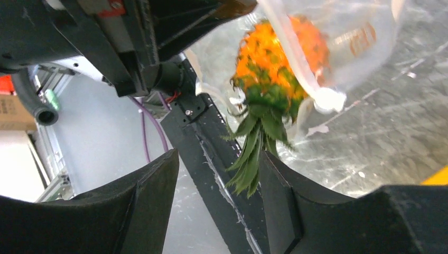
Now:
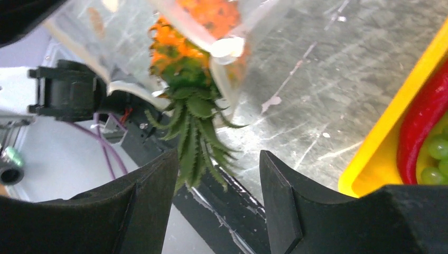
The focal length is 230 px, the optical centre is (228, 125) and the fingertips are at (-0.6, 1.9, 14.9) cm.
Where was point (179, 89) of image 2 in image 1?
[255, 104]
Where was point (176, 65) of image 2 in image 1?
[262, 86]
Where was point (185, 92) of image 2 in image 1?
[261, 109]
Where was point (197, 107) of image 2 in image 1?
[271, 127]
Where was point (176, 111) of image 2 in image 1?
[249, 124]
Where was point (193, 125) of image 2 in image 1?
[260, 139]
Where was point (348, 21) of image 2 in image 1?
[417, 79]
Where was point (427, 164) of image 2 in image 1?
out of view
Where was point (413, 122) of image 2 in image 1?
out of view
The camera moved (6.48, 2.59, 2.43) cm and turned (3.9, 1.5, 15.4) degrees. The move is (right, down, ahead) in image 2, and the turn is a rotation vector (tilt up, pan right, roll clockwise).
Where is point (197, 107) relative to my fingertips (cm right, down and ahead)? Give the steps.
In image 1: (271, 127)
Lens distortion: small
Corrected for the turn = (271, 127) rotated by (-3.9, -1.5, -15.4) degrees = (266, 132)
Disparity in x = 266 - 197 = 69 px
Pixels from centre = 266 - 228 = 38 px
Depth = (focal length * move right - pixels from centre * move ahead) / disparity = (230 * 6.48 - 38 * 2.43) / 69 = (1490.4 - 92.34) / 69 = 1398.06 / 69 = 20.3 cm
Right of the camera = (x - centre x) * depth / focal length = (197 - 228) * 20.3 / 230 = -2.7 cm
Down from the camera = (y - centre y) * depth / focal length = (107 - 125) * 20.3 / 230 = -1.6 cm
Offset = (right, down, depth) - fingertips = (-2.7, -1.6, 20.3) - (-0.6, 1.9, 14.9) = (-2.1, -3.5, 5.4) cm
Would closing now pinch that exact spot? no
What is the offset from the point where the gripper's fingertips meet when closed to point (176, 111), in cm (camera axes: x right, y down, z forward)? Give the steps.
In image 1: (249, 124)
Lens distortion: small
Corrected for the turn = (249, 124) rotated by (-3.9, -1.5, -15.4) degrees = (244, 135)
Disparity in x = 244 - 176 = 68 px
Pixels from centre = 244 - 228 = 16 px
Depth = (focal length * move right - pixels from centre * move ahead) / disparity = (230 * 6.48 - 16 * 2.43) / 68 = (1490.4 - 38.88) / 68 = 1451.52 / 68 = 21.3 cm
Right of the camera = (x - centre x) * depth / focal length = (176 - 228) * 21.3 / 230 = -4.8 cm
Down from the camera = (y - centre y) * depth / focal length = (111 - 125) * 21.3 / 230 = -1.3 cm
Offset = (right, down, depth) - fingertips = (-4.8, -1.3, 21.3) - (-0.6, 1.9, 14.9) = (-4.2, -3.2, 6.4) cm
Would closing now pinch that exact spot? no
